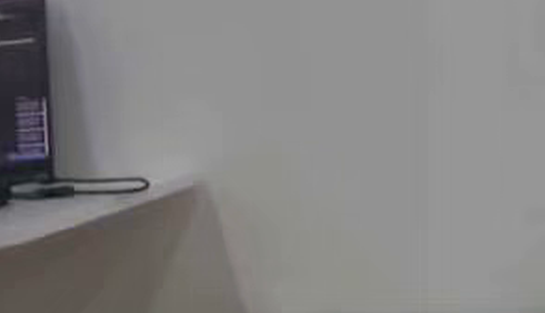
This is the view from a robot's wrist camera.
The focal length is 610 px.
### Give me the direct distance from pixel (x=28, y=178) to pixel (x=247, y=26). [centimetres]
34.0 cm

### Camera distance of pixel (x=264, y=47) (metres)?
0.796 m

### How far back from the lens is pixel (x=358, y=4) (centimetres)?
75.2 cm

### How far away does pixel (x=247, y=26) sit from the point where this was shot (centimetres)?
80.1 cm

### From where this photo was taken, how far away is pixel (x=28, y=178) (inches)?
33.7 in

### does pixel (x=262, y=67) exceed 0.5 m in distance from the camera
Yep

